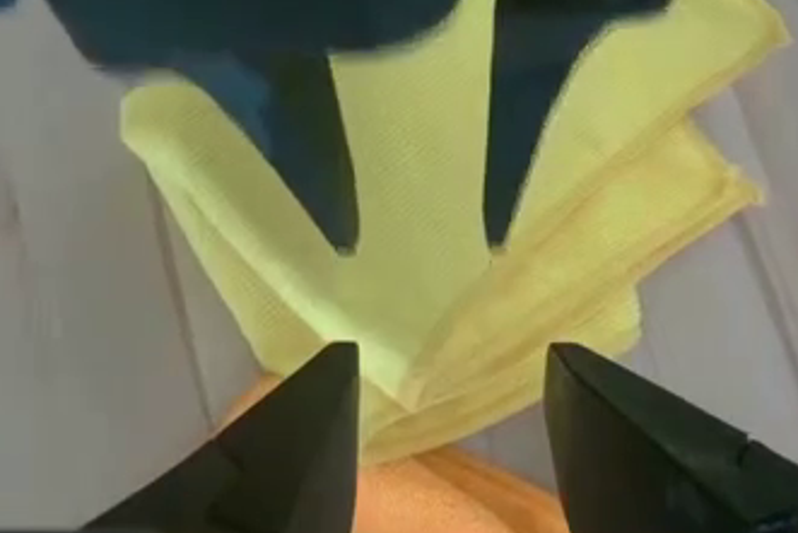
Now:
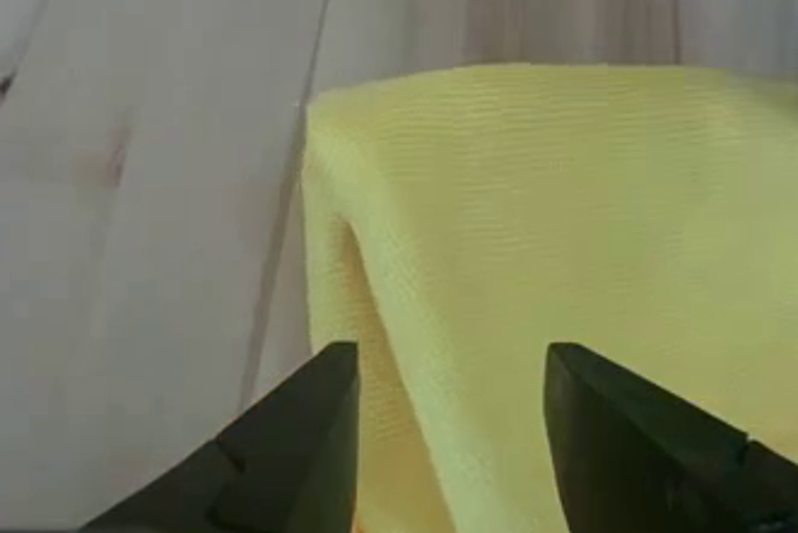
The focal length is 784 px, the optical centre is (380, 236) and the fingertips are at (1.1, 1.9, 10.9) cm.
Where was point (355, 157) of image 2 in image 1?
[168, 145]
